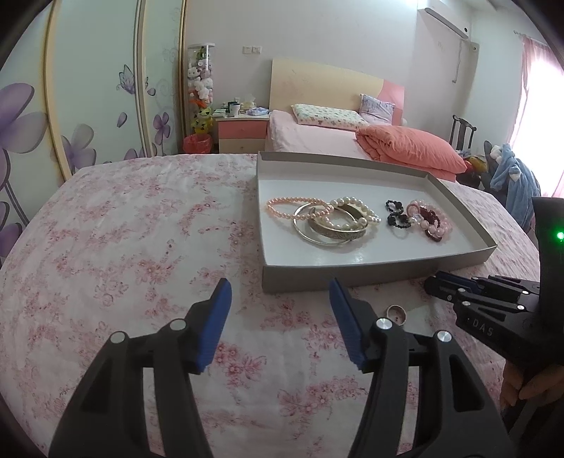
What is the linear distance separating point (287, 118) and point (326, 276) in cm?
186.0

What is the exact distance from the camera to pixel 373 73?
67.38 inches

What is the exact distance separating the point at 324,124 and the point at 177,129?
4.537 feet

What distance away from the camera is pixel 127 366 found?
0.049 meters

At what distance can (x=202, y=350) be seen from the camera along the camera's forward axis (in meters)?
0.066

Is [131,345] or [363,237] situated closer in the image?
[131,345]

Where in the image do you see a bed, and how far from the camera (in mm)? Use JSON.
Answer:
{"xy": [335, 141], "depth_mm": 1401}

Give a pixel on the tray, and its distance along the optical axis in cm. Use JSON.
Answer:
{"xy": [370, 275], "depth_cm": 16.6}

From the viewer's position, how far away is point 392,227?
0.811ft

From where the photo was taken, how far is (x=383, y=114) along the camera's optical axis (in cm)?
184.0

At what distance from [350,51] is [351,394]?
2.496 m

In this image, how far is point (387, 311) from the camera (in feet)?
0.521

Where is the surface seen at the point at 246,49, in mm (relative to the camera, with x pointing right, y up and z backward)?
(-328, 1708, -1501)

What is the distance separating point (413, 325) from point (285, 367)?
0.115 metres

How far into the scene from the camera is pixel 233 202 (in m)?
0.258

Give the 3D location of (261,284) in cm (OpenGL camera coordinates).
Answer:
(-1.7, -4.5, -17.5)

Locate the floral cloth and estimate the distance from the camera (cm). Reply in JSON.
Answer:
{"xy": [123, 229], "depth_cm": 20.4}

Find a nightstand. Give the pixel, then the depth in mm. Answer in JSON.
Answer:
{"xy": [241, 132], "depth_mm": 1766}

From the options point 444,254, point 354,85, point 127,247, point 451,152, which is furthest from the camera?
point 354,85

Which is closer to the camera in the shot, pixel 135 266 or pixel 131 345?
pixel 131 345

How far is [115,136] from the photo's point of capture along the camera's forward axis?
0.847 meters
